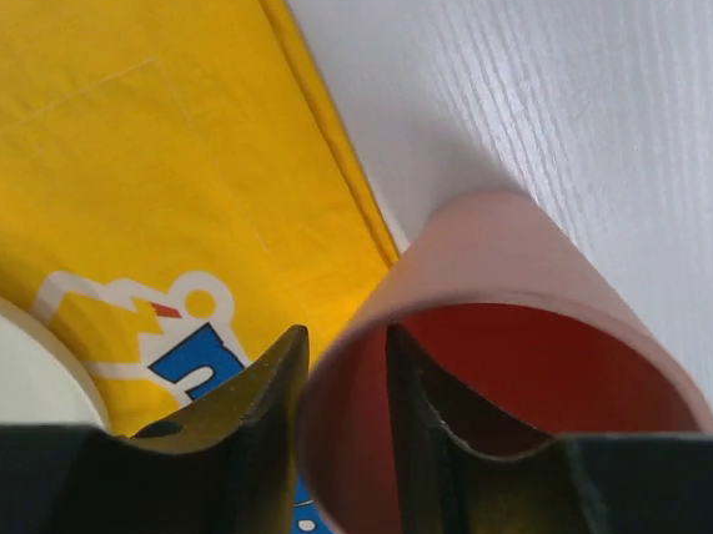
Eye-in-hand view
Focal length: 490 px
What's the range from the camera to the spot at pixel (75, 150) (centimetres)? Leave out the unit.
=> 19.9
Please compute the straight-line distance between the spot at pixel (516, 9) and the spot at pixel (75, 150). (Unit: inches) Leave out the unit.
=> 7.1
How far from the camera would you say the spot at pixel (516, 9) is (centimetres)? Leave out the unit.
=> 17.6
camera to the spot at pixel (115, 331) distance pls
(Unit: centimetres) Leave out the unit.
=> 24.4
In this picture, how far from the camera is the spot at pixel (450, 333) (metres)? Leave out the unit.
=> 0.201
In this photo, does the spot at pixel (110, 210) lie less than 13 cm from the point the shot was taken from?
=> No.
